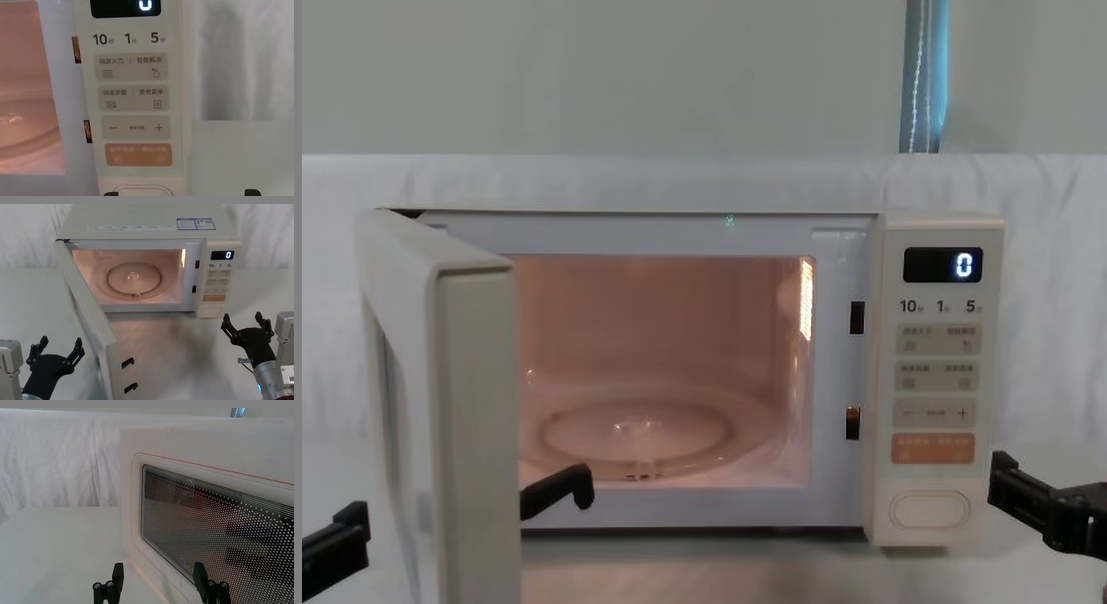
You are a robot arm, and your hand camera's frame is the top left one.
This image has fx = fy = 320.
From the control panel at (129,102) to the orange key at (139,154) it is 4.9cm.
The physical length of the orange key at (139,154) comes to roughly 5.9cm.
